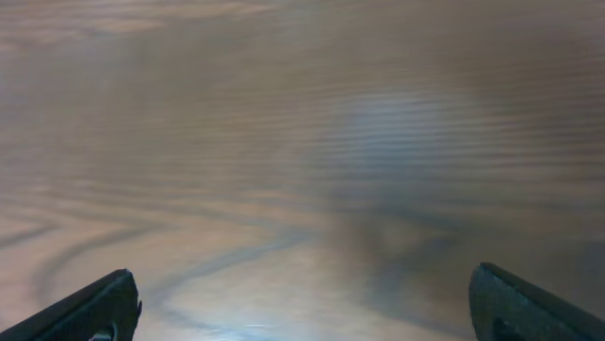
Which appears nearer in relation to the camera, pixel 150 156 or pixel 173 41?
pixel 150 156

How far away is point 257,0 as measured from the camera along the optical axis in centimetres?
28.0

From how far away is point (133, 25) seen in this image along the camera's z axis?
1.010ft

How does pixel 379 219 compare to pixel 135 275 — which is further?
pixel 135 275

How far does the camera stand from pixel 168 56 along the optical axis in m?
0.28

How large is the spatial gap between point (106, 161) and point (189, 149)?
73 mm

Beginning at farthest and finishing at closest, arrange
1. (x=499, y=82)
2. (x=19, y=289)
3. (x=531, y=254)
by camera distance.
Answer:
1. (x=19, y=289)
2. (x=499, y=82)
3. (x=531, y=254)

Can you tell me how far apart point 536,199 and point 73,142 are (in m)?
0.33

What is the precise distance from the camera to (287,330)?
0.19 meters

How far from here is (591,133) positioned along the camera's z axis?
187 mm

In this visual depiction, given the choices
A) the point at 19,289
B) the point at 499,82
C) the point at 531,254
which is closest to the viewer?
the point at 531,254

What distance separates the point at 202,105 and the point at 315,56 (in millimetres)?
92

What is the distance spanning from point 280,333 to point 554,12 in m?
0.26

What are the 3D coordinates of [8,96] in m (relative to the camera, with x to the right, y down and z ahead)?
(-0.280, -0.070, 0.318)

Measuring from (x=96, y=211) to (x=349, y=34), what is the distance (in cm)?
22.6

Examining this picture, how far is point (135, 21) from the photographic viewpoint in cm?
30.9

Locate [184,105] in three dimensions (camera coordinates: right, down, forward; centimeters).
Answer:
(-9.1, -5.0, 26.2)

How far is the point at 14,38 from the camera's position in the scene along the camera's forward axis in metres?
0.35

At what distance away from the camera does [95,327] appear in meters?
0.08

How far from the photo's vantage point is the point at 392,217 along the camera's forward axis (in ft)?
0.65

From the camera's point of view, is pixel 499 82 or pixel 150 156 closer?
pixel 499 82

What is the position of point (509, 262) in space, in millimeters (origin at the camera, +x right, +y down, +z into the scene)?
(105, 47, 176)

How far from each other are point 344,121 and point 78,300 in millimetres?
179
